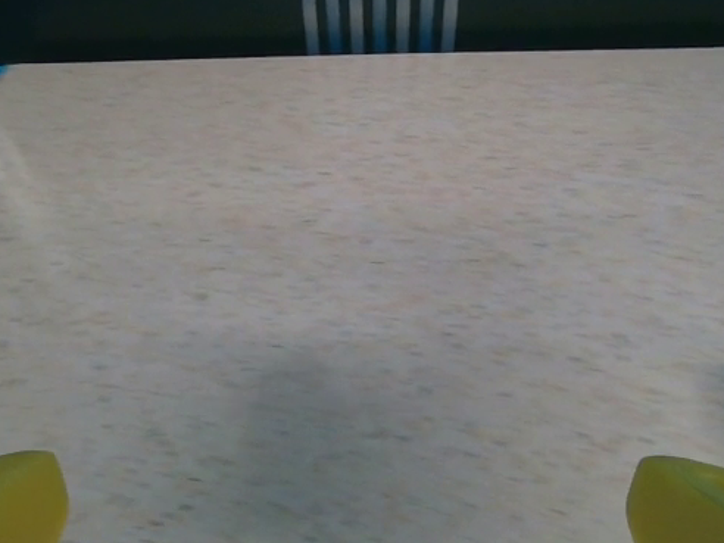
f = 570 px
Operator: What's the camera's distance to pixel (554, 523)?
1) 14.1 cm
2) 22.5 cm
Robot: 2) 22.5 cm
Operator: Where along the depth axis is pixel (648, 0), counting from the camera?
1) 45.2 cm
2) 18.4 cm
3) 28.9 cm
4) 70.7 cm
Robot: 1) 45.2 cm
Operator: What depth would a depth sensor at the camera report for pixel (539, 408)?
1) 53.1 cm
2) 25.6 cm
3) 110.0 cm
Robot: 2) 25.6 cm
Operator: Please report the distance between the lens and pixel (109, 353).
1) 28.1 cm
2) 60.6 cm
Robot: 1) 28.1 cm
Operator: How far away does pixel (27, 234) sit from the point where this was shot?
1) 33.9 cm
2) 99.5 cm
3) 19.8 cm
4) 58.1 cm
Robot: 1) 33.9 cm
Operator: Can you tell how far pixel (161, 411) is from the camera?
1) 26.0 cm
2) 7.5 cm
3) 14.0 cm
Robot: 1) 26.0 cm
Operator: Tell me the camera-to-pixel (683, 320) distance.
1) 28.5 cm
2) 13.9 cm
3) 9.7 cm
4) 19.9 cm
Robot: 1) 28.5 cm
